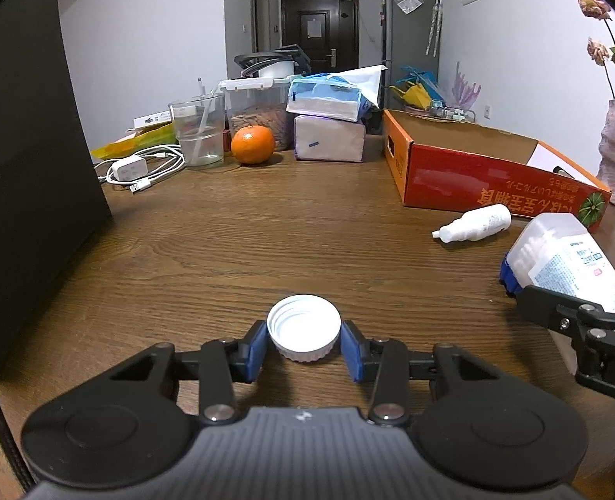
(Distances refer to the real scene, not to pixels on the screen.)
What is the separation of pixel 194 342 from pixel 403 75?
303.9cm

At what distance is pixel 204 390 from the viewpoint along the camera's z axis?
0.067 metres

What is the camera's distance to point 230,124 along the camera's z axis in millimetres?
448

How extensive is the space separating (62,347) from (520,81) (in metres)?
1.887

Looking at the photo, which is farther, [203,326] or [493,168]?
[493,168]

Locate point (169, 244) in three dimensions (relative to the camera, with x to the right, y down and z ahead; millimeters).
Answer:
(-131, -6, 255)

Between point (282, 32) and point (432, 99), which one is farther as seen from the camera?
point (282, 32)

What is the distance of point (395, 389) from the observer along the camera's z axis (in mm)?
69

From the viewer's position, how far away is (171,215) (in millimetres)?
300

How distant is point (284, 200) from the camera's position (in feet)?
1.043

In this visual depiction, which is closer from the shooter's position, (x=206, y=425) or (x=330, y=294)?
(x=206, y=425)

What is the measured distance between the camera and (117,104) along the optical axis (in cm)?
234.0

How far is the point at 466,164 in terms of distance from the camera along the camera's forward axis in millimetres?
260

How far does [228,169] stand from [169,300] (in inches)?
10.17

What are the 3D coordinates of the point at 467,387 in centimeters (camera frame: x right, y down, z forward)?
(4.2, 3.6, 6.2)

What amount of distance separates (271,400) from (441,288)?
0.145 m

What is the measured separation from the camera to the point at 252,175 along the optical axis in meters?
0.380

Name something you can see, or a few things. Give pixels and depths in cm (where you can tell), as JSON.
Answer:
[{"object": "white spray bottle", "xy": [476, 229], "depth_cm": 23.5}, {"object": "black bag", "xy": [38, 171]}, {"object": "white screw cap", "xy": [304, 332], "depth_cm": 15.6}, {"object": "brown wooden table", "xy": [268, 230], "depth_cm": 26.9}]
